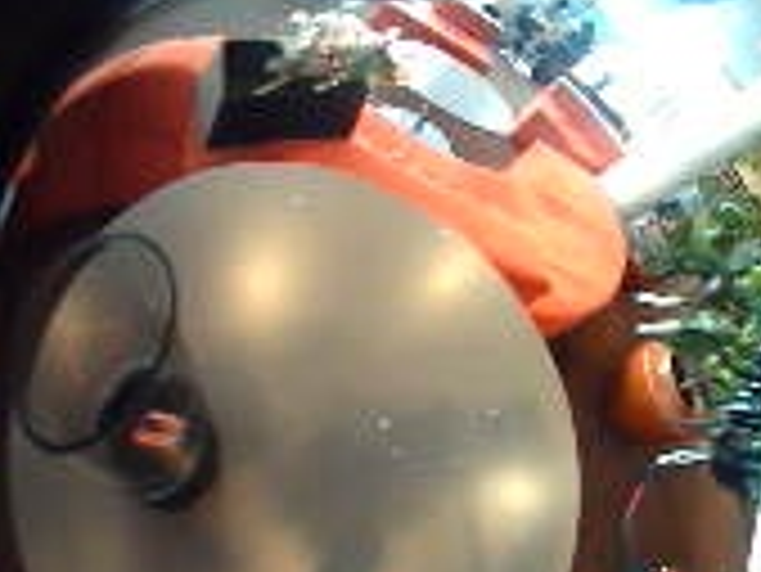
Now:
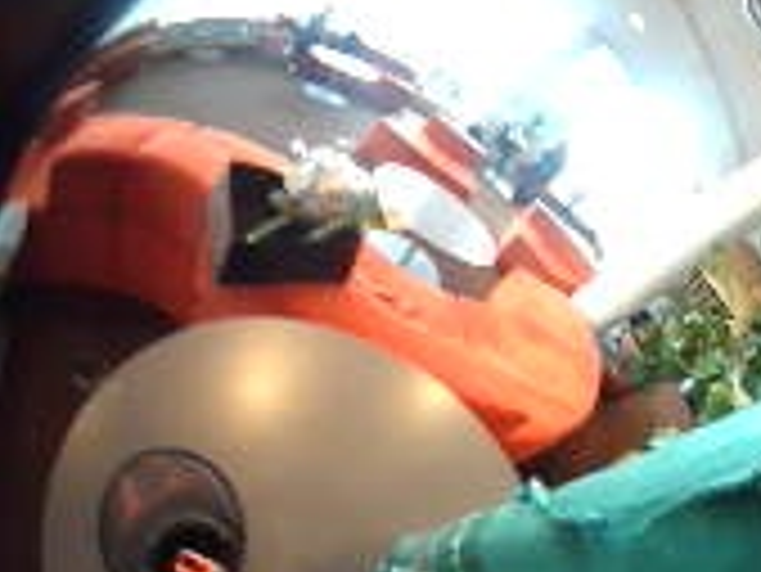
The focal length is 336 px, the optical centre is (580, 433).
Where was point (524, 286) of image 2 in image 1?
[545, 159]
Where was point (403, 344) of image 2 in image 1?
[410, 197]
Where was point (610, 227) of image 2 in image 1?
[638, 112]
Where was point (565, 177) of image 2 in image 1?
[591, 60]
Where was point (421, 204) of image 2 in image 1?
[431, 78]
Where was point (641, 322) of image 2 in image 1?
[669, 212]
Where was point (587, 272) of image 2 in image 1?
[613, 154]
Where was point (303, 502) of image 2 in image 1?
[290, 356]
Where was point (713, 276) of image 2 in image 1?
[750, 176]
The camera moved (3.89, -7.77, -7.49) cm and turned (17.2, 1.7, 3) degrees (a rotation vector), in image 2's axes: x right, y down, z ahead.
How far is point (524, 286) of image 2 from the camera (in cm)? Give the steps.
Same point in image 1: (545, 159)
Lens distortion: too large to triangulate
Depth by eye ≈ 240.0 cm
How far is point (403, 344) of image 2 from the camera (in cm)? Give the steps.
Same point in image 1: (410, 197)
Lens distortion: too large to triangulate
Depth by eye ≈ 86.8 cm
